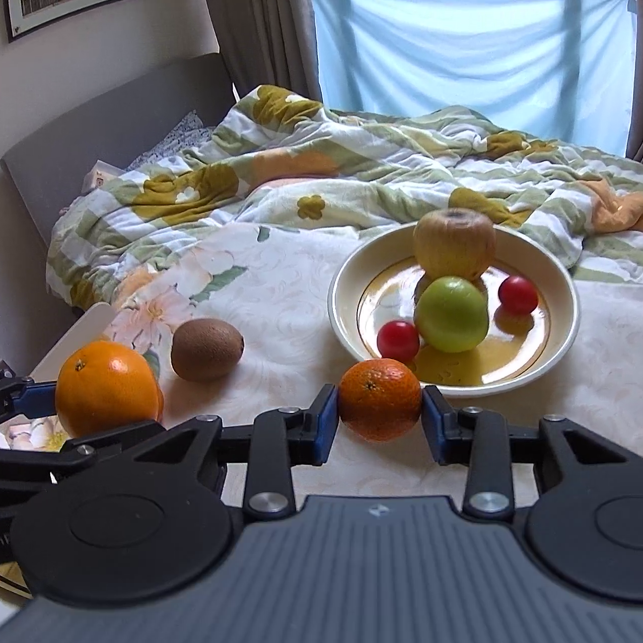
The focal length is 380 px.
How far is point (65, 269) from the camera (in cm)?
76.8
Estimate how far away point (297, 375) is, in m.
0.278
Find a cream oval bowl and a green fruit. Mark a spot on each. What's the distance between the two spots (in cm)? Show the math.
Cream oval bowl: pixel (516, 250), depth ≈ 32.9 cm
Green fruit: pixel (451, 318), depth ≈ 24.6 cm
Offset across the image ≈ 9.9 cm
Depth offset = 32.9 − 24.6 = 8.3 cm
Total distance = √(offset across the image² + depth offset²) = √(9.9² + 8.3²) = 12.9 cm
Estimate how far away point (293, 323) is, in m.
0.320
